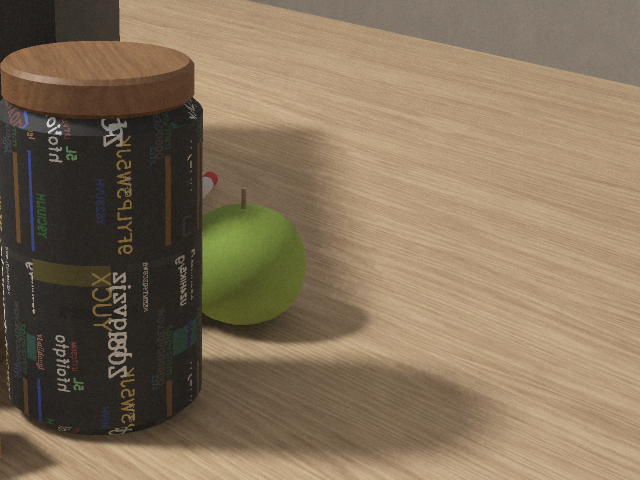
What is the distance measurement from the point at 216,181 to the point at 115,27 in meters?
0.119

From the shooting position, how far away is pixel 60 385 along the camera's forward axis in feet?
1.735

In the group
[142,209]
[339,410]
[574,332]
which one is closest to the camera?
[142,209]

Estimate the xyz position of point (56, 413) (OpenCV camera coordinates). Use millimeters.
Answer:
(-105, 69, 534)

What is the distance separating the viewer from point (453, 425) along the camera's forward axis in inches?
22.02

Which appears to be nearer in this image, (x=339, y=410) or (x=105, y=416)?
(x=105, y=416)

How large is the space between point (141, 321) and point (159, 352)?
1.7 centimetres

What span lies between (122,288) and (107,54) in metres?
0.094

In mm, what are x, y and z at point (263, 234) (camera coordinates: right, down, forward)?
(-26, -3, 625)

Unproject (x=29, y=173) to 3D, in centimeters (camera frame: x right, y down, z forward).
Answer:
(-10.9, -2.5, 50.4)

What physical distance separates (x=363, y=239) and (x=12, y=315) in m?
0.282

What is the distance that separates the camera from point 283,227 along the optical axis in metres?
0.635

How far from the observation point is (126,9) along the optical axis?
1.440 m

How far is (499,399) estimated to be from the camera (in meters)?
0.584

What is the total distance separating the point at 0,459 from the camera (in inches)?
20.48

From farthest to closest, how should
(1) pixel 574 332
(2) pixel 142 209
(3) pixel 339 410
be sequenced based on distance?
(1) pixel 574 332 → (3) pixel 339 410 → (2) pixel 142 209

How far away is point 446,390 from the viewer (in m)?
0.590

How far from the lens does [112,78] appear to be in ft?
1.620

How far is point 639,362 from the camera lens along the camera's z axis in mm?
625

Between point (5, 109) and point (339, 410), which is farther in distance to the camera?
point (339, 410)

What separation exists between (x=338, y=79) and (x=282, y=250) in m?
0.551

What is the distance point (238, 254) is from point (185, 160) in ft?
0.357
